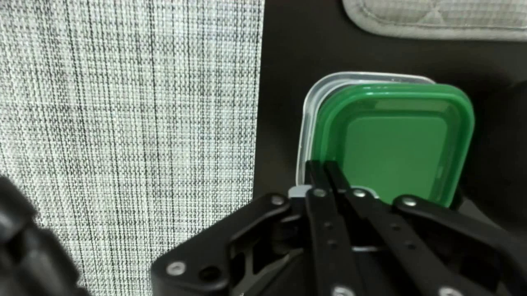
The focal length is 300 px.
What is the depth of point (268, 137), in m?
0.207
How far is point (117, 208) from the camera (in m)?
0.216
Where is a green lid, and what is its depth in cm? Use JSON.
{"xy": [394, 128], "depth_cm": 15.6}
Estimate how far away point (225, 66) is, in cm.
18.9
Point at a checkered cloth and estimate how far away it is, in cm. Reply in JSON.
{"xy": [130, 78], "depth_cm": 18.6}
